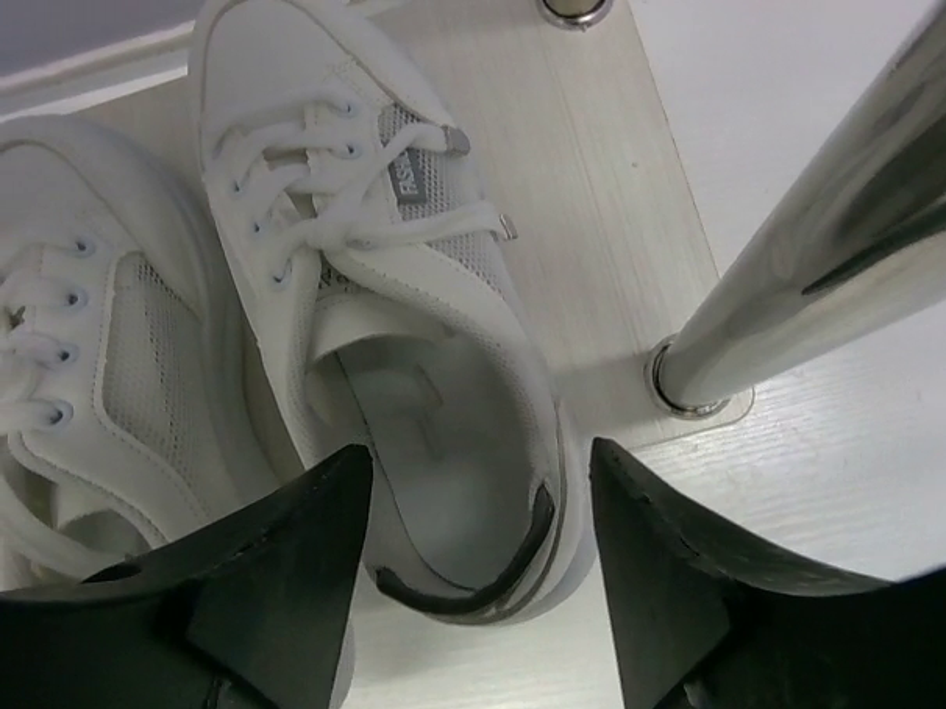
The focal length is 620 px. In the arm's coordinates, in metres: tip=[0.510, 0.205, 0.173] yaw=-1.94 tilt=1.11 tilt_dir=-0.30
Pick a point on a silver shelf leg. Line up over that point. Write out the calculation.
Silver shelf leg: at (828, 205)
Spot straight below the gripper: (534, 488)
Offset right in the image ~ 0.057 m
Offset up in the image ~ 0.023 m
Image right, in the arm's axes = (cos(yaw), sin(yaw)) = (cos(-1.94), sin(-1.94)) = (-0.361, -0.933)
Image up, in the arm's axes = (-sin(yaw), cos(yaw)) = (0.933, -0.361)
Move = offset right * image right + offset up * image up = 0.057 * (-0.361, -0.933) + 0.023 * (0.933, -0.361) = (0.001, -0.061) m
Goal = tip + move = (0.510, 0.205) + (0.001, -0.061) = (0.511, 0.144) m
Distance to move = sqrt(0.001**2 + (-0.061)**2) = 0.061 m
Lined up already (within 0.02 m)? 0.061 >= 0.02, so no
